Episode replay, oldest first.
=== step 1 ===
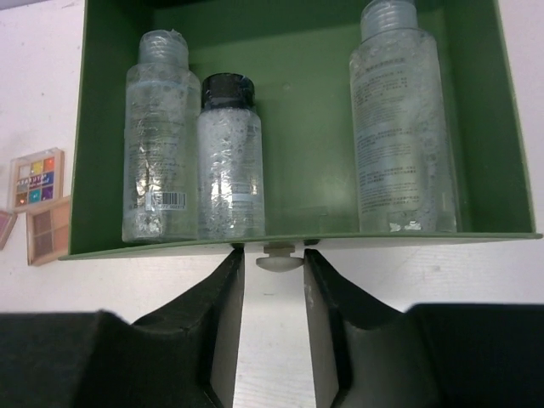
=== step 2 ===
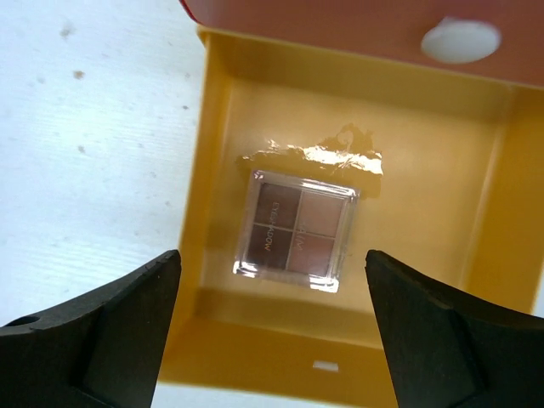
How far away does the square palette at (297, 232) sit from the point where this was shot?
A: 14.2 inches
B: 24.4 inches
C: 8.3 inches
C
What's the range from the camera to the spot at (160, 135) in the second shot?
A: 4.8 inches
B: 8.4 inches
B
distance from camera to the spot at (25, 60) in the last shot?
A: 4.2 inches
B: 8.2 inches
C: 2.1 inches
B
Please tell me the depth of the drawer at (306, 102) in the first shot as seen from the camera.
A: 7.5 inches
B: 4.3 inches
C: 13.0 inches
A
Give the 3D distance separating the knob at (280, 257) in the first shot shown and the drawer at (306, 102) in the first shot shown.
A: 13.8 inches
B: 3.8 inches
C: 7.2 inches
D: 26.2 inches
B
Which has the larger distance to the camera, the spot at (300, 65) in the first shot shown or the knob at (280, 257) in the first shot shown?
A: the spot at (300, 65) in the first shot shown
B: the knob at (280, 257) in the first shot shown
A
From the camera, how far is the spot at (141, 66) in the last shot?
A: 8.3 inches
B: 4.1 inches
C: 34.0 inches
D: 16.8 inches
A
